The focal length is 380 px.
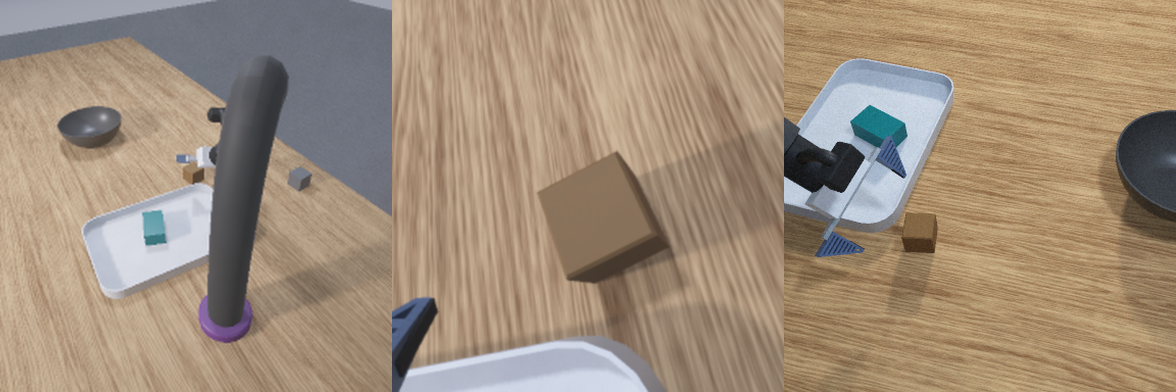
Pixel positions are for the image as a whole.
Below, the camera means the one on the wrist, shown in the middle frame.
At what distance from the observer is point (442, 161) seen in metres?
0.230

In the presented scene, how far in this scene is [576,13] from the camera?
22.6 cm

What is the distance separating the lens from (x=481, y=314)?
19.7 centimetres

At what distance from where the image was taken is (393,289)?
0.218 m

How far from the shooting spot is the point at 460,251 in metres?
0.210

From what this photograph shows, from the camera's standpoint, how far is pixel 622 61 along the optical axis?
0.206m

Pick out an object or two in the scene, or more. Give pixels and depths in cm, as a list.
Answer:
- block [600, 221]: 14.7 cm

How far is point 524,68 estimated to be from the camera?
0.228 meters

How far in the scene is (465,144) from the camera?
227 millimetres
